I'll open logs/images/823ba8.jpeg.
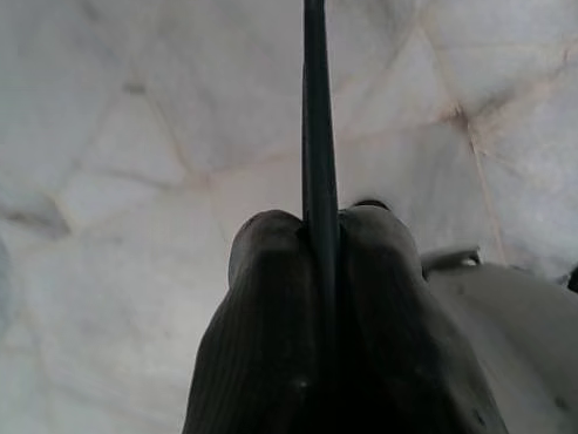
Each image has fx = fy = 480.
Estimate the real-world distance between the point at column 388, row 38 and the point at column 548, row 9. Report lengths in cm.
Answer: 20.8 cm.
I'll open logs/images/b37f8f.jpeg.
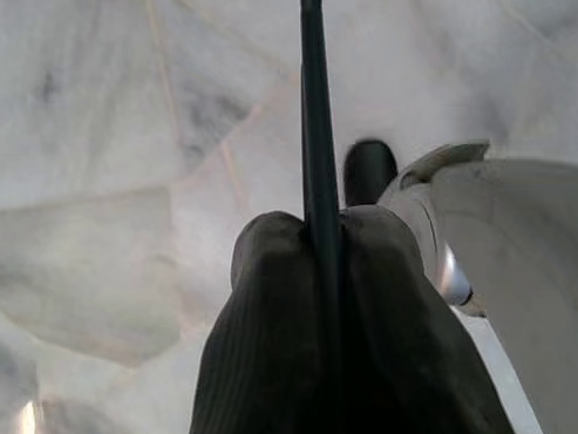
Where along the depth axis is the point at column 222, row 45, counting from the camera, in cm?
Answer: 60.0 cm.
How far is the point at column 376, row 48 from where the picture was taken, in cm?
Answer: 59.3 cm.
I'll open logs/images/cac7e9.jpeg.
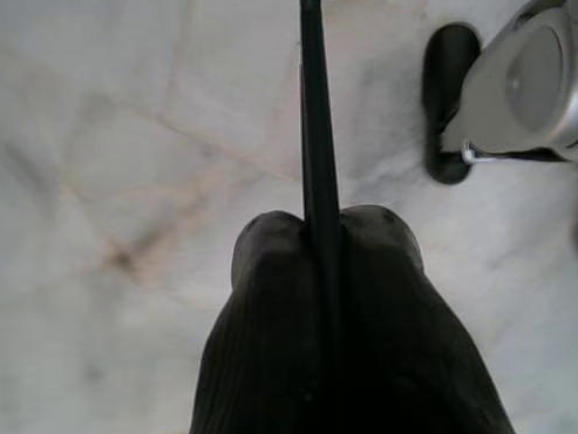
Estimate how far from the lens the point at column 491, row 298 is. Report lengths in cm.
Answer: 66.0 cm.
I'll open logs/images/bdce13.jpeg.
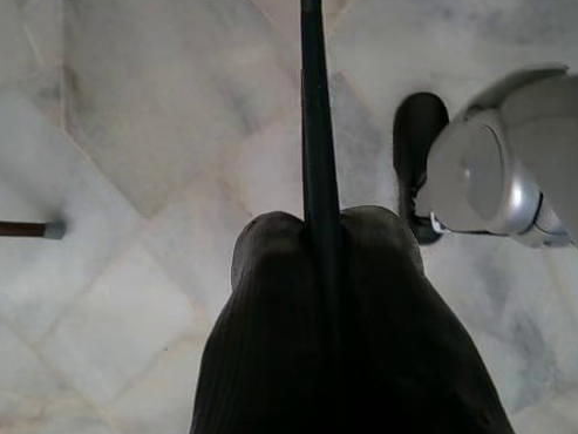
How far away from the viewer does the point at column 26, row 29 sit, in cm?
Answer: 63.8 cm.
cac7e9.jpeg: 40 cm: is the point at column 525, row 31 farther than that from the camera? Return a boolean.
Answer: False
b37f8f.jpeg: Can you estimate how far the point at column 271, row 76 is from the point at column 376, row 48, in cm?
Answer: 13.7 cm.
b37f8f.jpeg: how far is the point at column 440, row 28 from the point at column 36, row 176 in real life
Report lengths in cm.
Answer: 56.6 cm.
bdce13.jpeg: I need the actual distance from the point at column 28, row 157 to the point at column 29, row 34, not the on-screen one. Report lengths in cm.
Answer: 17.2 cm.
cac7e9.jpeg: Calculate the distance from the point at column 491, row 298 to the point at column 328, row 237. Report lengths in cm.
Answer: 65.4 cm.
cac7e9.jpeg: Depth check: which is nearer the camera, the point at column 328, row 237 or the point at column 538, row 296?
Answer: The point at column 328, row 237.
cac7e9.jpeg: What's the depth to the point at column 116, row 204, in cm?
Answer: 68.9 cm.
